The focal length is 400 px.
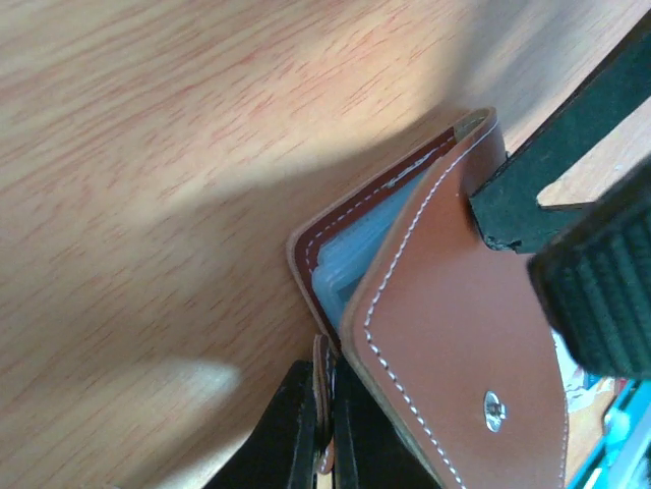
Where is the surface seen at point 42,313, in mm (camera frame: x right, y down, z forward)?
(-46, 12, 65)

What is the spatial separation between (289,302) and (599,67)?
0.286 feet

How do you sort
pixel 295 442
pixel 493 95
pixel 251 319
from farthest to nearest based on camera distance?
pixel 493 95
pixel 251 319
pixel 295 442

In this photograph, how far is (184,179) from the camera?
73 millimetres

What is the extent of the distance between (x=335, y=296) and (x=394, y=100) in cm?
4.9

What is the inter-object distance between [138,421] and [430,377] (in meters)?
0.059

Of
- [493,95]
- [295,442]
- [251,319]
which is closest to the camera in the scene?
[295,442]

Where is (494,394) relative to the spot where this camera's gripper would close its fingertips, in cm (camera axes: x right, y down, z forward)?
(4.5, 0.6, 0.8)

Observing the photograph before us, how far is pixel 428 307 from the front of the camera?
3.31 inches

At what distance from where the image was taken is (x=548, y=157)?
91 millimetres

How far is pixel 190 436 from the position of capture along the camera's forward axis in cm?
8.4

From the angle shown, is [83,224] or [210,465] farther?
[210,465]

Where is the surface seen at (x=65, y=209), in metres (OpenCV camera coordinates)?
(-0.041, -0.005, 0.063)

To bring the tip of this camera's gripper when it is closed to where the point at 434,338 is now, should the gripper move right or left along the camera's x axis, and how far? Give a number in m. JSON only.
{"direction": "right", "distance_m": 0.023}

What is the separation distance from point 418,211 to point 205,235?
44mm

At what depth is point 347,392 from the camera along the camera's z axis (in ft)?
0.250

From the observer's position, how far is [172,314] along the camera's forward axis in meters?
0.077

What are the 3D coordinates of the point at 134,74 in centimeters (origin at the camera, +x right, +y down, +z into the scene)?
(-3.1, -2.7, 6.5)

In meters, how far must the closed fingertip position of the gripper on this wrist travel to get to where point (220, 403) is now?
0.025

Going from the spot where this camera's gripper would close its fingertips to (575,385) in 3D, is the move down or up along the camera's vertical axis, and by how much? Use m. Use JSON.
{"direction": "down", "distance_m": 0.036}

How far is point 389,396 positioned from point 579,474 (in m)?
0.229

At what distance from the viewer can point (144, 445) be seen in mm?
79

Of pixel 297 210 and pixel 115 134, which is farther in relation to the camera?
pixel 297 210

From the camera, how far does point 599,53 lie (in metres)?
0.144

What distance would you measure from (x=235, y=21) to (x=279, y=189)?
32mm

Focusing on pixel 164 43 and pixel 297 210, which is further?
pixel 297 210

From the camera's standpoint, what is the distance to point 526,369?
0.396 ft
